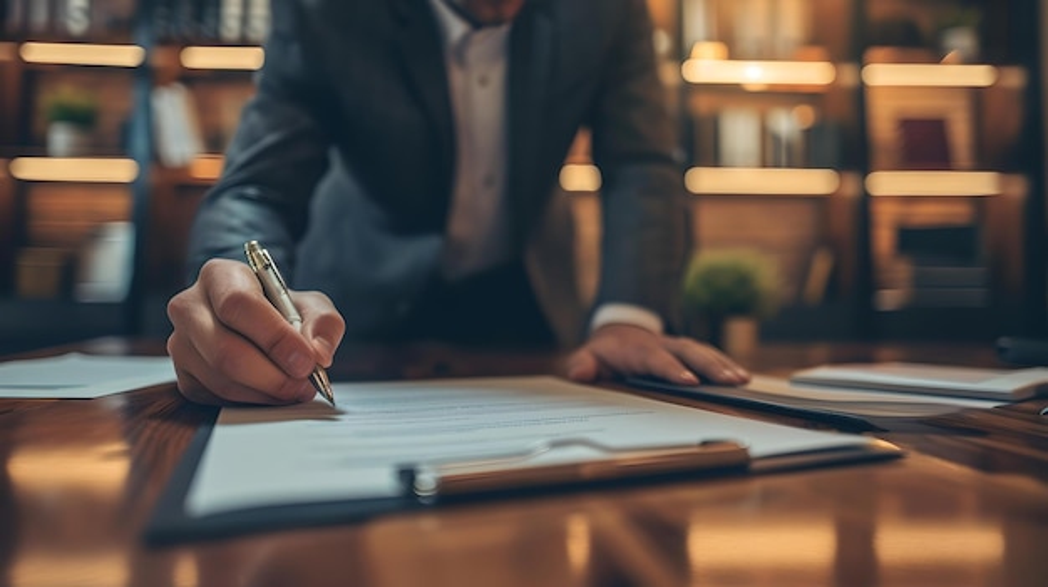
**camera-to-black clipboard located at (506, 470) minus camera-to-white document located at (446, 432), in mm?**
Roughly -86 mm.

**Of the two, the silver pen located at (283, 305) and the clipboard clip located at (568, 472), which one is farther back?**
Looks like the silver pen.

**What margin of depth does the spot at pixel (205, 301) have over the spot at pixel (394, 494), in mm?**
The gap is 231 mm.

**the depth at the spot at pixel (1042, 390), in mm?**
I'd estimate 687 mm.

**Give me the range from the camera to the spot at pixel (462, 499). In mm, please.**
Close to 393 mm.

